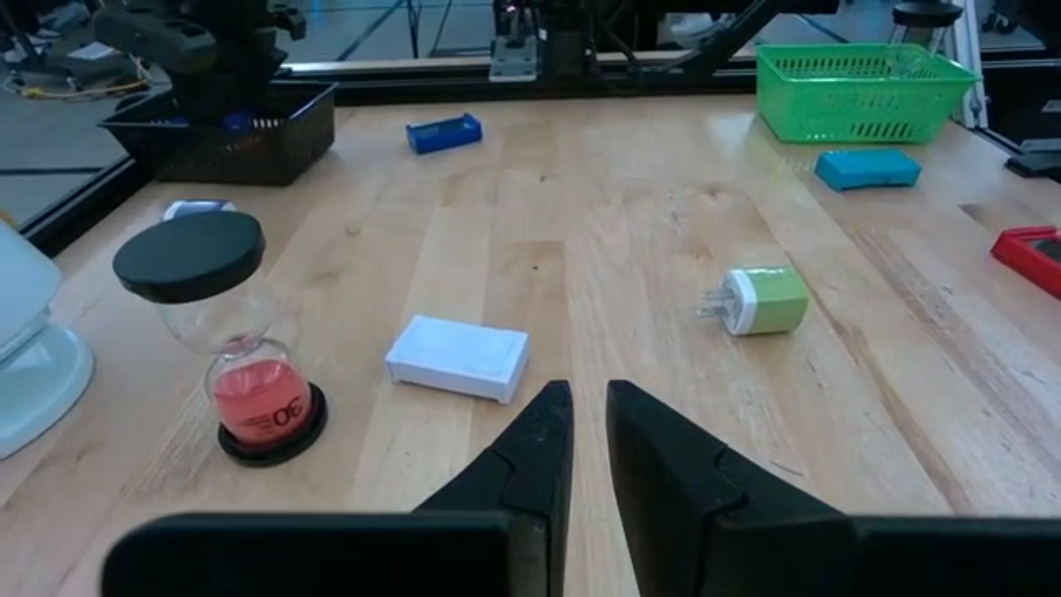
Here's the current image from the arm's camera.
The white block width? Tell me briefly.
Best guess: 0.034 metres.

